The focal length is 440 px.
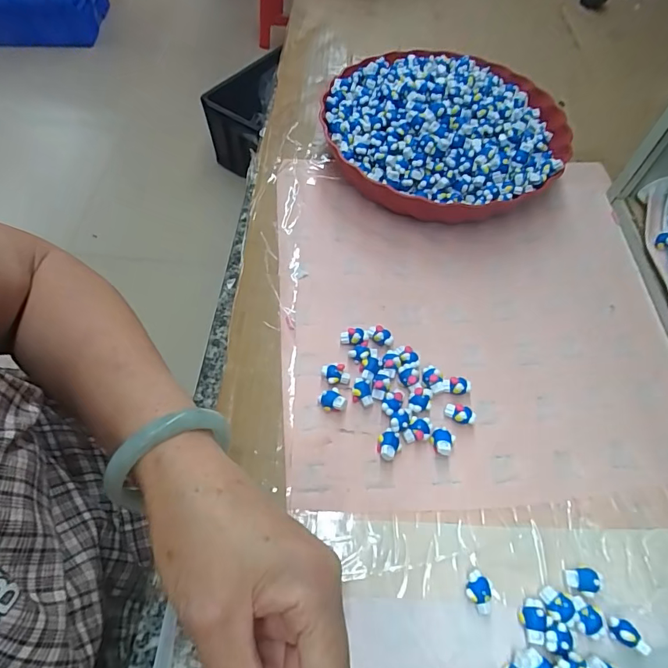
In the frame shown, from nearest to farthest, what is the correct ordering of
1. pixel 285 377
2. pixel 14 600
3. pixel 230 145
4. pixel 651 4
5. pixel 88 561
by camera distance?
pixel 14 600 → pixel 88 561 → pixel 285 377 → pixel 651 4 → pixel 230 145

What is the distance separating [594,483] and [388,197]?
277mm

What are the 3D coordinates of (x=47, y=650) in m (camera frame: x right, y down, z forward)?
(-0.121, 0.134, 0.185)

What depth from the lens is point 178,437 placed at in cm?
21.4

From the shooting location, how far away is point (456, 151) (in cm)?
40.5

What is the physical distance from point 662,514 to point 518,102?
0.406 meters

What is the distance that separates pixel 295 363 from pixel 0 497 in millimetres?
195

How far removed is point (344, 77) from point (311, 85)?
0.102 metres

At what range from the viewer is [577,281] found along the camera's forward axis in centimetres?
40.4

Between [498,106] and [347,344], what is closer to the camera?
[347,344]

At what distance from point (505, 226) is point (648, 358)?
16.8 cm

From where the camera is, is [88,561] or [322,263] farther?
[322,263]

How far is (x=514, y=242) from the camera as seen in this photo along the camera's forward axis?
1.383ft

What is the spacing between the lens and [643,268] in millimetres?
409

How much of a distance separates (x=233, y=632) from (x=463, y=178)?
1.237 feet

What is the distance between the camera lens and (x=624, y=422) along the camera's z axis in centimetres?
33.1

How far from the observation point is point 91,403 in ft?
0.824

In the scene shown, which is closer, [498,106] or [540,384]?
[540,384]

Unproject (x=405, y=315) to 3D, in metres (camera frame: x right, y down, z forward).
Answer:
(0.061, -0.016, 0.371)

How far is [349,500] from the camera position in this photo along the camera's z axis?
29.0 centimetres

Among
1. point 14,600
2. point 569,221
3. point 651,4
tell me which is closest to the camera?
point 14,600

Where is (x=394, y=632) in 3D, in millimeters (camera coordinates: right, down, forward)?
(35, 172, 252)

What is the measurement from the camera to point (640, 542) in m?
0.285
